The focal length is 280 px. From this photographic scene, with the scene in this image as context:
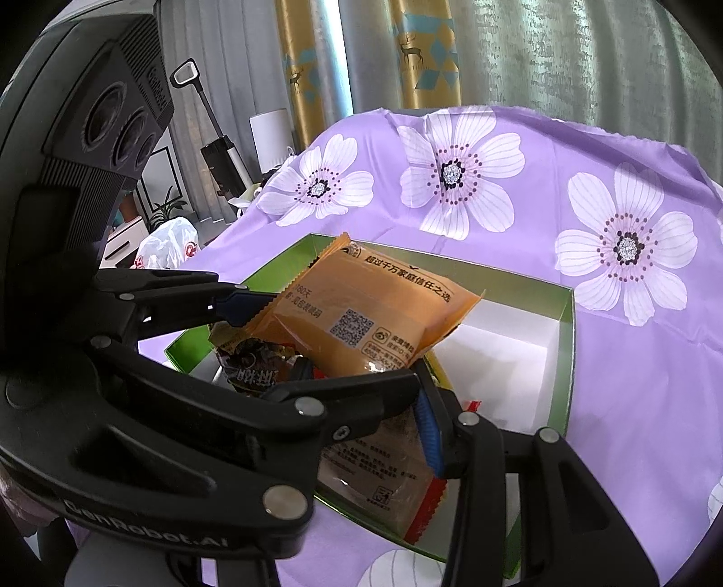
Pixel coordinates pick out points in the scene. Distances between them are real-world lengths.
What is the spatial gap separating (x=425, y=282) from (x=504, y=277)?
11.8 centimetres

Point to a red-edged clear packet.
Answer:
(388, 470)

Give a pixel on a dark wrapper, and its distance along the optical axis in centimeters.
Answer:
(253, 366), 14.4 centimeters

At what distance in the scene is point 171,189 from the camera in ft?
5.844

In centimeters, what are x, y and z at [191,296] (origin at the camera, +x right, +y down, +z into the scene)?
(-7.2, 0.1, 10.1)

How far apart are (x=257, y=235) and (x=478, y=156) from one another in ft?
1.293

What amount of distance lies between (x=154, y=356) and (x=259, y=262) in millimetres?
205

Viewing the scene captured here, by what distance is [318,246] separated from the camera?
0.300 metres

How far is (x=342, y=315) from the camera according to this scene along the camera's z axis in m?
0.111

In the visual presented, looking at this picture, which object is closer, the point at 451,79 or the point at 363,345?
the point at 363,345

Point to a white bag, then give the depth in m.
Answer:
(166, 244), 0.643 m

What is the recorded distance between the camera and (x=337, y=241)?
0.485ft

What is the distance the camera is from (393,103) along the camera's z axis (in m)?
0.794

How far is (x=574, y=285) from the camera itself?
27.1cm

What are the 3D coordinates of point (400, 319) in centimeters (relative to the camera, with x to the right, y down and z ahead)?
(1.4, 1.0, 10.6)

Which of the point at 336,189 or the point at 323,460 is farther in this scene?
the point at 336,189

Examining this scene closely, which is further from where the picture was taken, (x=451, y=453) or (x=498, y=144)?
(x=498, y=144)

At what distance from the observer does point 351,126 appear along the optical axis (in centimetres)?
50.2

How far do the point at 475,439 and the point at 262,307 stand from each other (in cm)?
10.8

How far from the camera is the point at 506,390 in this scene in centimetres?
19.0
